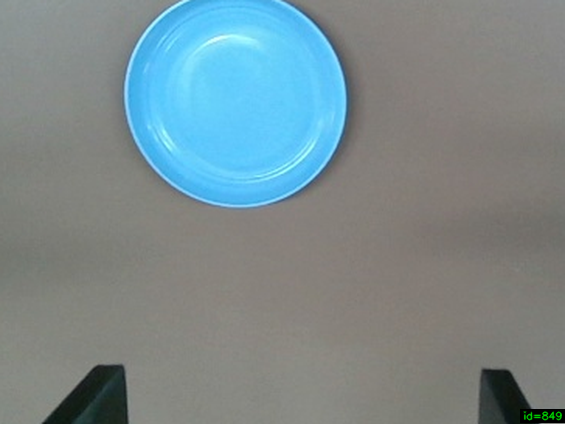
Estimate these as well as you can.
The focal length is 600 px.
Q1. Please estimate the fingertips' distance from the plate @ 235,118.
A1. 42.0 cm

